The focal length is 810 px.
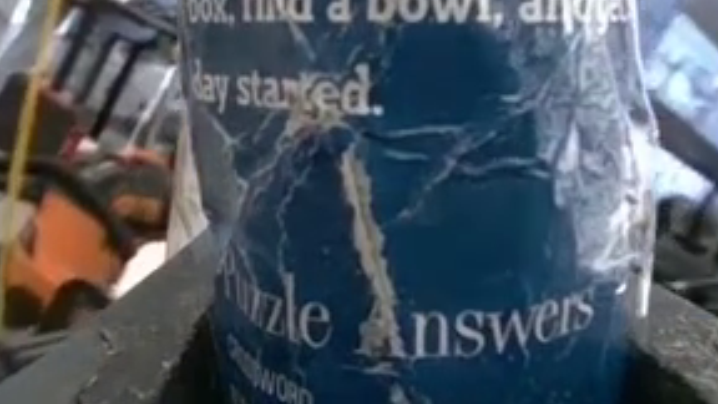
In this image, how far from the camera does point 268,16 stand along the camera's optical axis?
0.064m

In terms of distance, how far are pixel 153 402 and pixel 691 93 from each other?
123.0 cm

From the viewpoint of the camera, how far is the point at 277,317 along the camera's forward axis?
0.069m

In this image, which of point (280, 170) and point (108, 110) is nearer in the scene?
point (280, 170)

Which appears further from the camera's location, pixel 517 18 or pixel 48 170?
pixel 48 170

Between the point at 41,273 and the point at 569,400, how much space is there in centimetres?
261.7

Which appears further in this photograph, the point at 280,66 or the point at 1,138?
the point at 1,138

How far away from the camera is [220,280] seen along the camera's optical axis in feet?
0.244

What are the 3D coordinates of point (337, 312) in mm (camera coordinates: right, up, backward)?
(-2, -9, -67)

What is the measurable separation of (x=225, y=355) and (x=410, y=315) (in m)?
0.019

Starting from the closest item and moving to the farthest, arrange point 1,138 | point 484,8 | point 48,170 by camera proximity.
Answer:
point 484,8 < point 48,170 < point 1,138

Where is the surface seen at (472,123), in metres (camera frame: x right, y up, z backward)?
(0.009, 0.006, -0.064)

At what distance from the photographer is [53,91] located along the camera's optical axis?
13.494ft

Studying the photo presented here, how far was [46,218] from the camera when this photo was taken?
255.4 centimetres

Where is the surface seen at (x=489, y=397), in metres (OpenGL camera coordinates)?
(0.010, -0.016, -0.068)

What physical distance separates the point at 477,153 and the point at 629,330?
2.3cm

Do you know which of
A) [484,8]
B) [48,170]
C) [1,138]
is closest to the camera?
[484,8]

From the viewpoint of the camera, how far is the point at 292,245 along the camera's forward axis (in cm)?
6.7

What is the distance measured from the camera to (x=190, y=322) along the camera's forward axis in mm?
76

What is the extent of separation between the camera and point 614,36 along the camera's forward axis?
0.068 m

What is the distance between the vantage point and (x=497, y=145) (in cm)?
6.5
